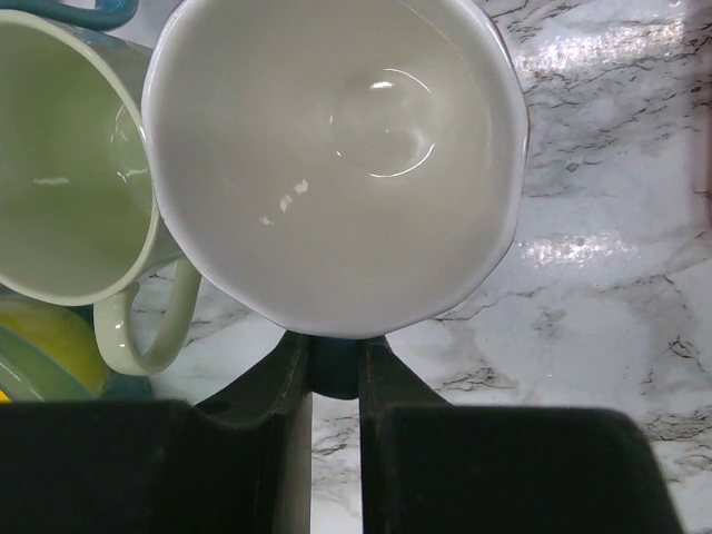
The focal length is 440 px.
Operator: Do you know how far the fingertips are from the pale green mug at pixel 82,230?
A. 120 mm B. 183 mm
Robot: A
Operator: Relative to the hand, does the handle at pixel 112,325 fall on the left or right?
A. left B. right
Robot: A
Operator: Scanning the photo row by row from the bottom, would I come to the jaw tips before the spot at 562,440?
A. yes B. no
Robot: B
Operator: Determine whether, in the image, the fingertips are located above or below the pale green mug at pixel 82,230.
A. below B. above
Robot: A
